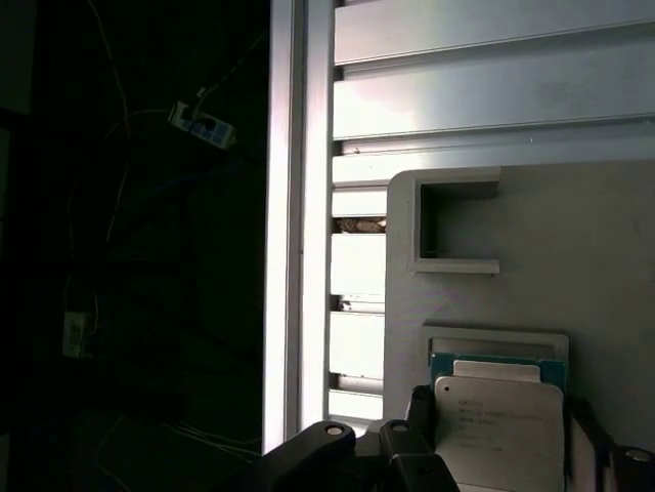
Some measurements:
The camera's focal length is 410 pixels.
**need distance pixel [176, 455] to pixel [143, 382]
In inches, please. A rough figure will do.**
10 in

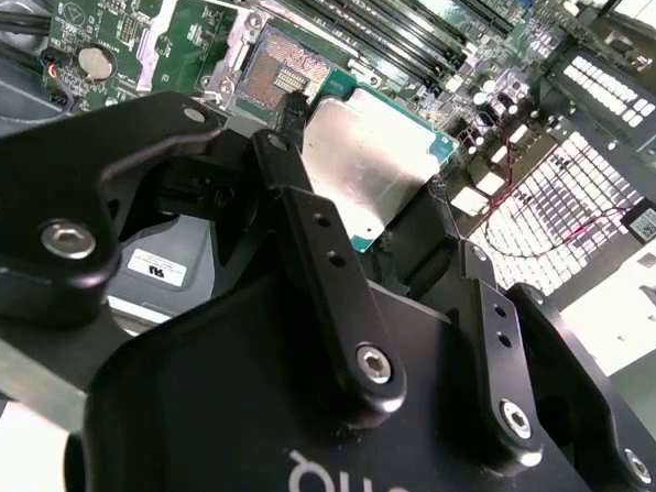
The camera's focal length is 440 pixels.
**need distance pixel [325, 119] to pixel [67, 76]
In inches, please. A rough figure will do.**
9 in

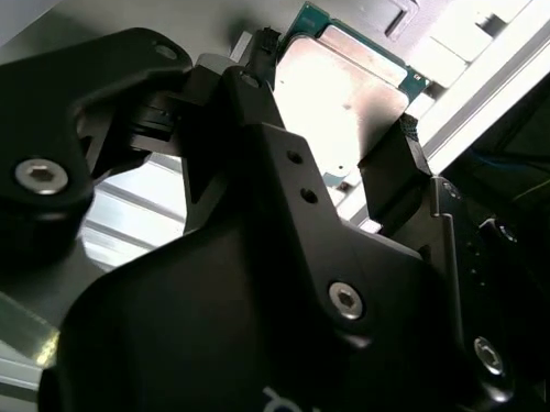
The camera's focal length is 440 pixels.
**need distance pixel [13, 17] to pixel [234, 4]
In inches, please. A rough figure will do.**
3 in

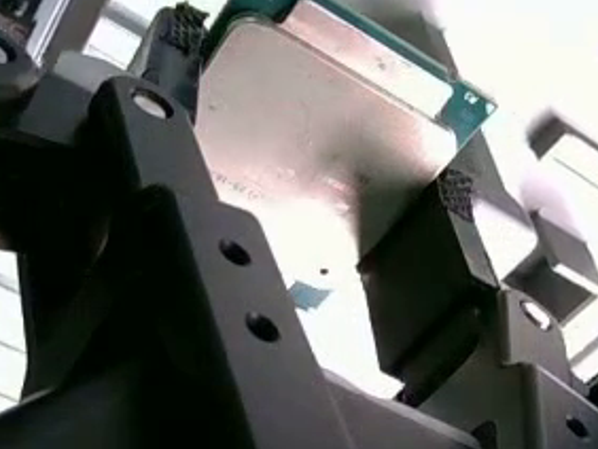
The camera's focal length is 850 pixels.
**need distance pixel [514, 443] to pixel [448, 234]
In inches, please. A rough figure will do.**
2 in

